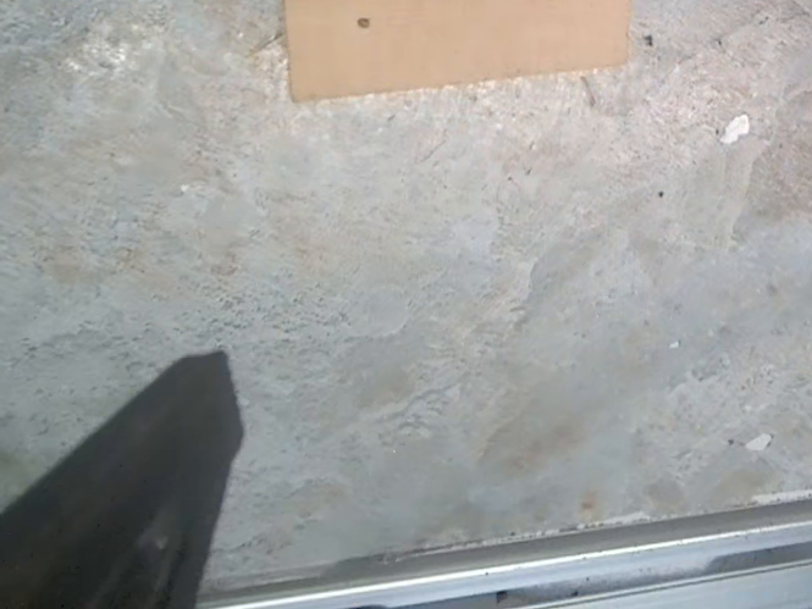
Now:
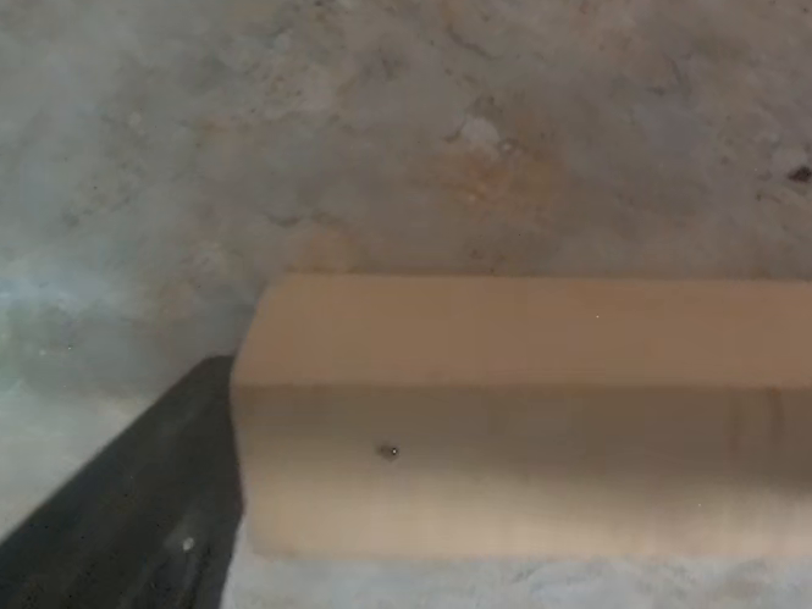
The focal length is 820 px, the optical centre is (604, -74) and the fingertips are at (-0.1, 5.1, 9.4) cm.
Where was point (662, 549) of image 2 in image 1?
[504, 70]
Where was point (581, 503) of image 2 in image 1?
[461, 45]
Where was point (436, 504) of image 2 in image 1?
[389, 53]
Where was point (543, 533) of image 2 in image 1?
[443, 66]
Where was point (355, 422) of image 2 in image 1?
[347, 8]
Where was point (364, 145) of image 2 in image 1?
out of view
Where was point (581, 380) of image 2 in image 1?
out of view
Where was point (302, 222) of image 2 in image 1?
out of view
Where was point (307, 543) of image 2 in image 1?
[322, 87]
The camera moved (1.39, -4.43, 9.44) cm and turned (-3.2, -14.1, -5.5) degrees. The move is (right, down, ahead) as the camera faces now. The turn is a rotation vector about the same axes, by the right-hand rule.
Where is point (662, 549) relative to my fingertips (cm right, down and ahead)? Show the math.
Match in image 1: (504, 70)
Lens distortion: small
With the camera's turn undone = (504, 70) rotated by (3.2, 14.1, 5.5) degrees = (695, 22)
Parallax in y = 22 - 549 = -527 px
Pixels from centre = 22 - (-74) = 96 px
Depth = (focal length · move down - pixels from centre · move ahead) / parallax = (820 · (-4.43) - 96 · 9.44) / (-527) = (-3632.6 - 906.24) / (-527) = -4538.84 / (-527) = 8.6 cm
Right of the camera ≈ 0.6 cm
Down from the camera ≈ 6.1 cm
Offset = (right, down, depth) - fingertips = (0.6, 6.1, 8.6) - (-0.1, 5.1, 9.4) = (0.7, 1.0, -0.8) cm
Between the fingers? yes
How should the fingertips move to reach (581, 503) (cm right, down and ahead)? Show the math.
Match in image 1: (461, 45)
Lens distortion: small
With the camera's turn undone = (461, 45) rotated by (3.2, 14.1, 5.5) degrees = (656, -7)
Parallax in y = -7 - 503 = -510 px
Pixels from centre = -7 - (-74) = 67 px
Depth = (focal length · move down - pixels from centre · move ahead) / parallax = (820 · (-4.43) - 67 · 9.44) / (-510) = (-3632.6 - 632.48) / (-510) = -4265.08 / (-510) = 8.4 cm
Right of the camera ≈ -0.2 cm
Down from the camera ≈ 5.5 cm
Offset = (right, down, depth) - fingertips = (-0.2, 5.5, 8.4) - (-0.1, 5.1, 9.4) = (-0.1, 0.4, -1.0) cm
Between the fingers? yes
